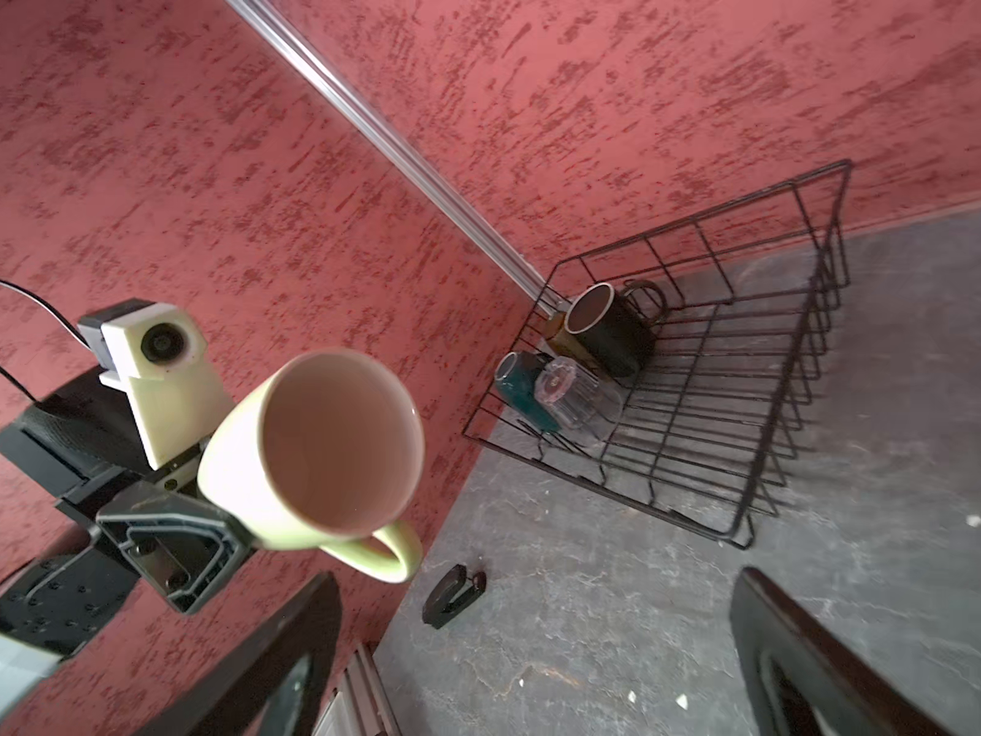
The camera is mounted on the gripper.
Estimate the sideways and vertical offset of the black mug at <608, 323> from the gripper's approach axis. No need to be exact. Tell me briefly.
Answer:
The gripper should go 0.09 m right and 0.10 m down.
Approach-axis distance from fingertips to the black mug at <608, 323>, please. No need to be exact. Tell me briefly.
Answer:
I'd say 0.42 m.
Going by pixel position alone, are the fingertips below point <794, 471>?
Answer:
Yes.
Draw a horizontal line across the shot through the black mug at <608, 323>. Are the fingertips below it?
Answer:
Yes.
